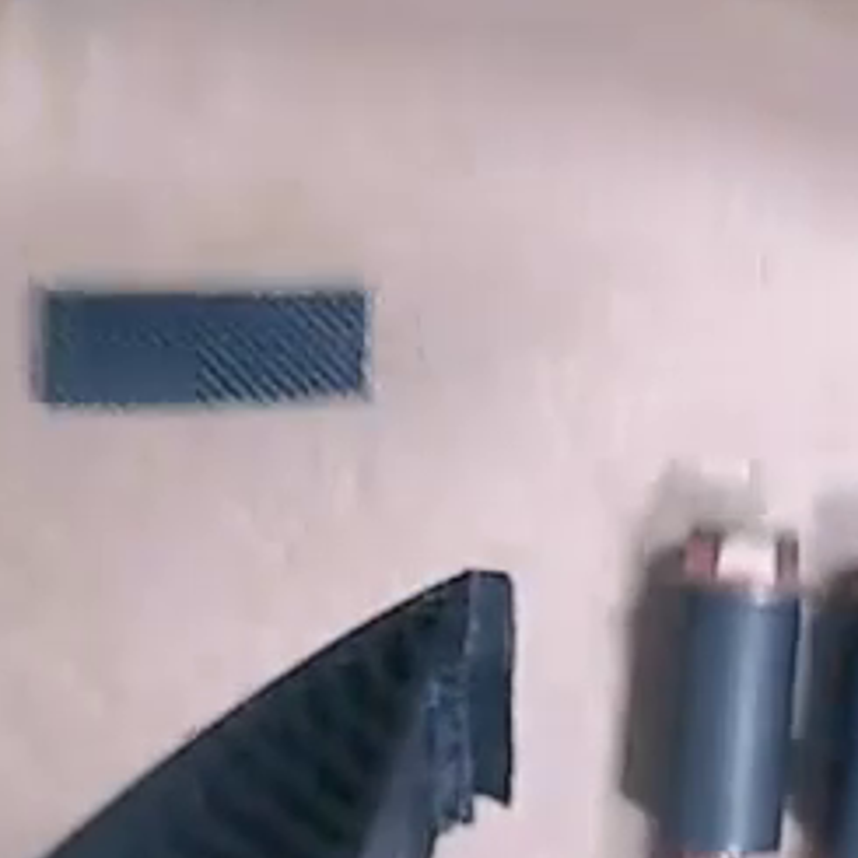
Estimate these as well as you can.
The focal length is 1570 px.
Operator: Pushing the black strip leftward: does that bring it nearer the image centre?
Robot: No.
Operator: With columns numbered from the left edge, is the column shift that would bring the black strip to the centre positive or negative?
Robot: Positive.
